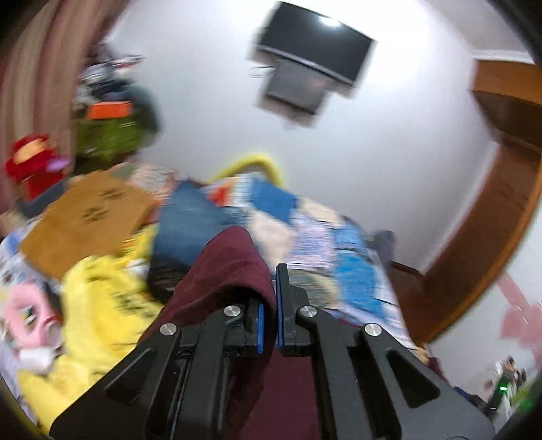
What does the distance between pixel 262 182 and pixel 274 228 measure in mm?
179

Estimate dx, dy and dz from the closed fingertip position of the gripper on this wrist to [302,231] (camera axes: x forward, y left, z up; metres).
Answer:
(0.603, -0.110, 0.000)

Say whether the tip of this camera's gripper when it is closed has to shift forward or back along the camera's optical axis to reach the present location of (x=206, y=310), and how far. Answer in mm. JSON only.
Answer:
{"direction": "back", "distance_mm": 32}

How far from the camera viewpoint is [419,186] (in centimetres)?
141.9

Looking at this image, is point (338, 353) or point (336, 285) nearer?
point (338, 353)

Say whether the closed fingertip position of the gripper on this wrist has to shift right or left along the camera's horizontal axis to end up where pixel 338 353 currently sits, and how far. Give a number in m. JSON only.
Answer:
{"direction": "right", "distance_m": 0.022}

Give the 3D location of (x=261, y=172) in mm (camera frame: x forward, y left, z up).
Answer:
(1396, 66, 328)

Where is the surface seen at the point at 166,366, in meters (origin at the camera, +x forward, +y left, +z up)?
(0.048, 0.033, -0.046)

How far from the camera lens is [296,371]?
0.983 ft

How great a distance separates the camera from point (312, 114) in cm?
115.6

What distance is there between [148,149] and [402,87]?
6.204 feet

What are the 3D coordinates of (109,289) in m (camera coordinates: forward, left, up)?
(0.284, 0.298, -0.127)

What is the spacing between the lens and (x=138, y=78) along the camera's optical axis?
980mm

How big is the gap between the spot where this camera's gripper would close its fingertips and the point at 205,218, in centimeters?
30.8

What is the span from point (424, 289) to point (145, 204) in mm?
2536

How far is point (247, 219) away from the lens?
588 mm

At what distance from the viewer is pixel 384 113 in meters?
1.146

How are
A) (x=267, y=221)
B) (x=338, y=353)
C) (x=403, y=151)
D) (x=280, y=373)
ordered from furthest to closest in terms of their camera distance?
(x=403, y=151)
(x=267, y=221)
(x=280, y=373)
(x=338, y=353)

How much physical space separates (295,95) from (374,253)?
0.964m

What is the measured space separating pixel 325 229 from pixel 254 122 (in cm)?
85.4

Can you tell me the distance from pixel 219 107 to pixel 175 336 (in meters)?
1.375

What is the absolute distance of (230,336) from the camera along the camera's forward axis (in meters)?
0.069

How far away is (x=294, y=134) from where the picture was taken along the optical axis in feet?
4.156

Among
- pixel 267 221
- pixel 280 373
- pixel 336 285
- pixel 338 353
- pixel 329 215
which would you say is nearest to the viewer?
pixel 338 353

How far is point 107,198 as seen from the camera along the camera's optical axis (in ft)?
1.796

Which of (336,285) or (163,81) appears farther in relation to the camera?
(163,81)

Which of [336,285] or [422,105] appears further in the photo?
[422,105]
